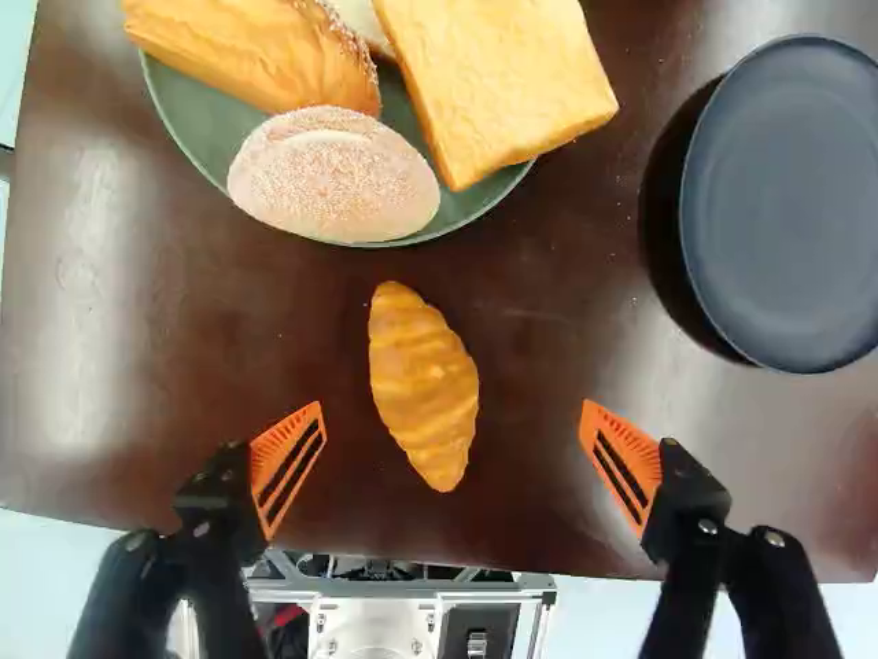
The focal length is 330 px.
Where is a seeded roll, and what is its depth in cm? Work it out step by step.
Location: (334, 175)
Edges: (318, 239), (356, 113)
Apparent size = √((356 − 318)² + (239 − 113)²) = 132 px
True size ≈ 6.4 cm
Distance = focal length × true size ÷ apparent size = 330 × 6.4 ÷ 132 = 16.0 cm
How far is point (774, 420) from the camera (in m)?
0.277
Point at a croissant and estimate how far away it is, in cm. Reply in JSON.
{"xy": [425, 386], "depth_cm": 19.5}
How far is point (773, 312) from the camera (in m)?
0.260
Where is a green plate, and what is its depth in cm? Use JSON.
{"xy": [479, 206], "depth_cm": 21.4}
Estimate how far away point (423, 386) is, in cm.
19.5
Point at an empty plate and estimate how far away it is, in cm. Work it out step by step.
Location: (789, 206)
Edges: (777, 41), (777, 370)
Apparent size = 370 − 41 = 329 px
True size ≈ 24.6 cm
Distance = focal length × true size ÷ apparent size = 330 × 24.6 ÷ 329 = 24.7 cm
